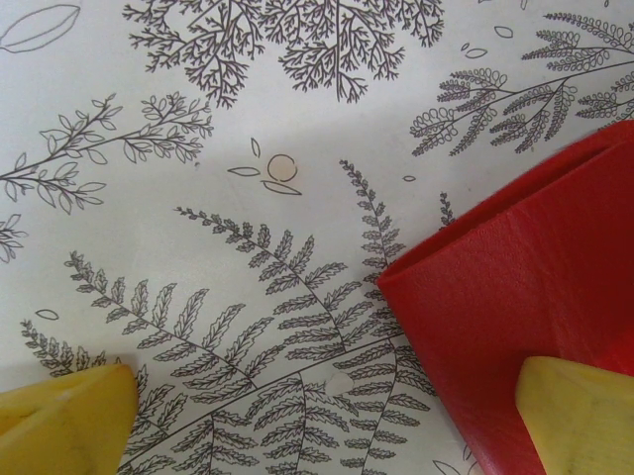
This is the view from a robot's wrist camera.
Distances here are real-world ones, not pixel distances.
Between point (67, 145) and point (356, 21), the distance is 8.0 cm.
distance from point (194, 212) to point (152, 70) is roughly 3.7 cm
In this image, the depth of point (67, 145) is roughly 9.4 cm.
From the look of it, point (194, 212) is 9.7 cm from the camera.
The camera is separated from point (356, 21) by 10.2 cm.
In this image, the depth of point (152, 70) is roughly 9.6 cm.
